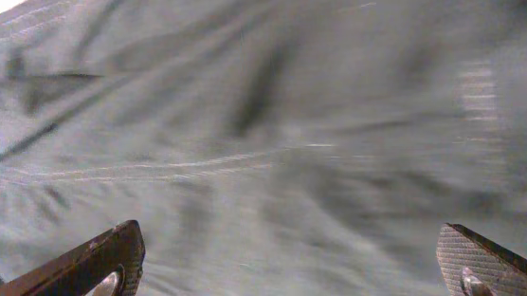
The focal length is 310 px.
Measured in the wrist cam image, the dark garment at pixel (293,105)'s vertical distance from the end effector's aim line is two centimetres up.
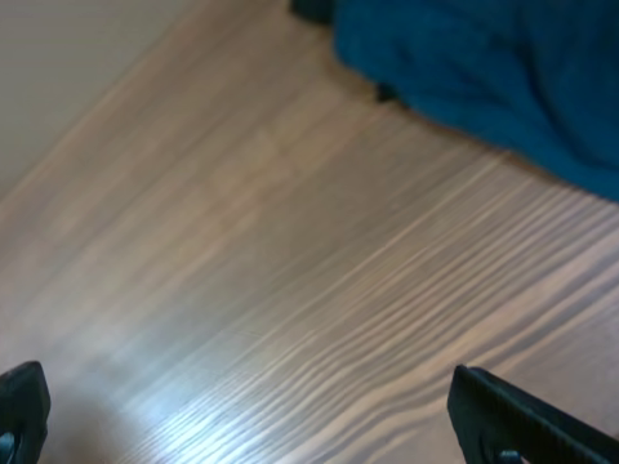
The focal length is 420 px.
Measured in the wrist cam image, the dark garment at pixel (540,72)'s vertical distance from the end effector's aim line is five centimetres up.
